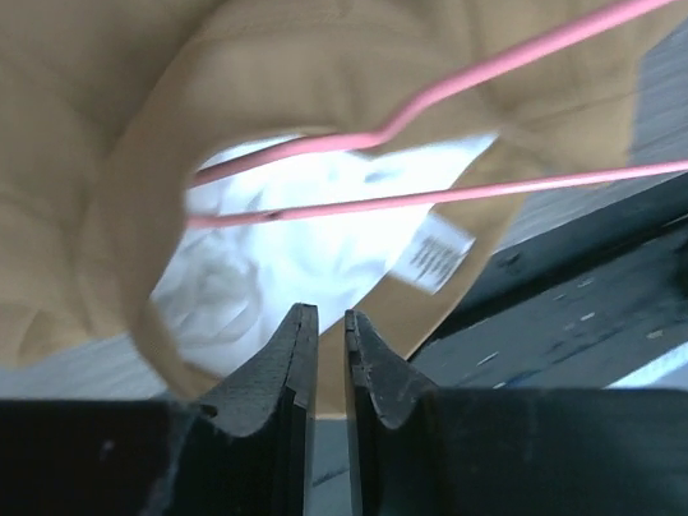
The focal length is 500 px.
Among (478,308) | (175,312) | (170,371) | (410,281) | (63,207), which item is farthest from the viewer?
(478,308)

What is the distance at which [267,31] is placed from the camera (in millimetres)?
142

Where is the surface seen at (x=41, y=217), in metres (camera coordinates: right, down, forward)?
(-0.111, -0.015, 0.181)

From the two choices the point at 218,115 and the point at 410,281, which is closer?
the point at 218,115

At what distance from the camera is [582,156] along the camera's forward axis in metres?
0.247

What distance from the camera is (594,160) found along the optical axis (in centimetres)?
25.1

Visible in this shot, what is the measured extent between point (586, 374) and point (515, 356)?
0.076 m

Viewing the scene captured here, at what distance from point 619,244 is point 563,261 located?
0.054 meters

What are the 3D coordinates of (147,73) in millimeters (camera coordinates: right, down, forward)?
(-68, -64, 173)

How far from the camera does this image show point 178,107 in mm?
138

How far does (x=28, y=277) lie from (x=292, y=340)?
12.8 cm

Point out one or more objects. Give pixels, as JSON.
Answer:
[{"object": "hanger", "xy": [531, 187]}]

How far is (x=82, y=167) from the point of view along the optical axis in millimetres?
179

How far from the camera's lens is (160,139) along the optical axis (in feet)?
0.467

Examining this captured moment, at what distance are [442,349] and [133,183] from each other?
231mm

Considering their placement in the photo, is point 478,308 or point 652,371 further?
point 652,371

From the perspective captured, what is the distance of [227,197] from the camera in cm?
19.2

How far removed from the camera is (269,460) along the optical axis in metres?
0.048
